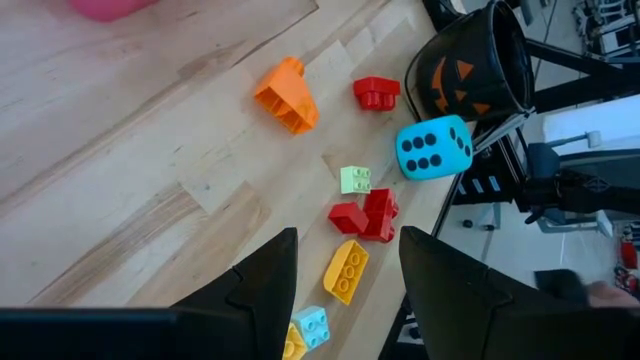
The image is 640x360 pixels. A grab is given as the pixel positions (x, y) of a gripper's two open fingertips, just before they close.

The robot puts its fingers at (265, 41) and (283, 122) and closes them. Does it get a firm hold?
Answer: No

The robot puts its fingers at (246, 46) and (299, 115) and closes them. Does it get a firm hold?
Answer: No

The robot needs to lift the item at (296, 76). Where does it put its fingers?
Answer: [[267, 57], [309, 134]]

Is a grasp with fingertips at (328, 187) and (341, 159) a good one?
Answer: No

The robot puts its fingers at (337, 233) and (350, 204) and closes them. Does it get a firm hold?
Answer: Yes

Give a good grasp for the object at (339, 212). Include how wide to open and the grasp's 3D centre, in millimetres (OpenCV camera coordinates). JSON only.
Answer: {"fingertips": [[333, 199], [355, 234]], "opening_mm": 53, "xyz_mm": [25, 40, 378]}

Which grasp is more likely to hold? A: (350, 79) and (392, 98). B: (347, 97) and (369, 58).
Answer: A

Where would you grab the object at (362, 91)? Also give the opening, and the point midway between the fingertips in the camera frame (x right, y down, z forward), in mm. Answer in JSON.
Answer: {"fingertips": [[369, 72], [376, 123]], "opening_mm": 73, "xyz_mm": [69, -117, 444]}

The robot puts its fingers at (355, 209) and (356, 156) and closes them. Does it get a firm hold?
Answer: Yes

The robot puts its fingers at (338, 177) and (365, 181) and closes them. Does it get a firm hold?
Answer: Yes

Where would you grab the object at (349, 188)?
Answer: [[353, 162], [356, 201]]

